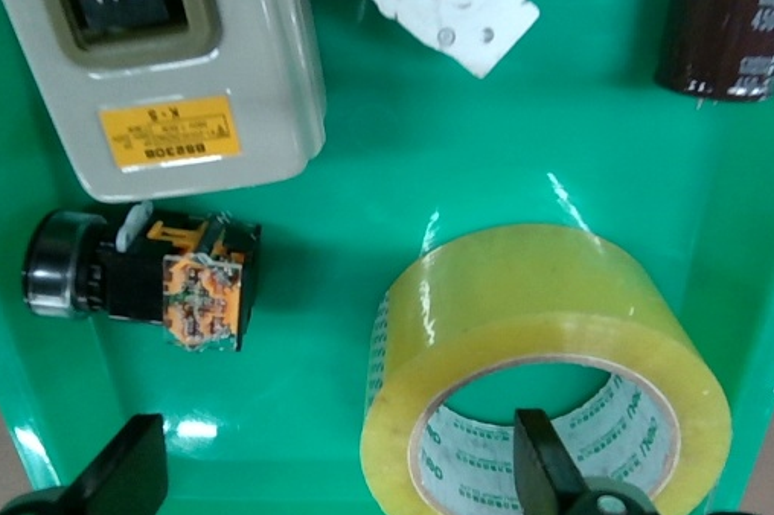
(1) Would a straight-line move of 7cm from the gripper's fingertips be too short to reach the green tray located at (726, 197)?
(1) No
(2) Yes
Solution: (2)
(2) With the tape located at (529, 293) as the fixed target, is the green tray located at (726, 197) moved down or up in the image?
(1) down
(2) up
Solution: (1)
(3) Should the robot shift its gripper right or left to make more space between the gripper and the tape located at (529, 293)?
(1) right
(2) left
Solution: (2)
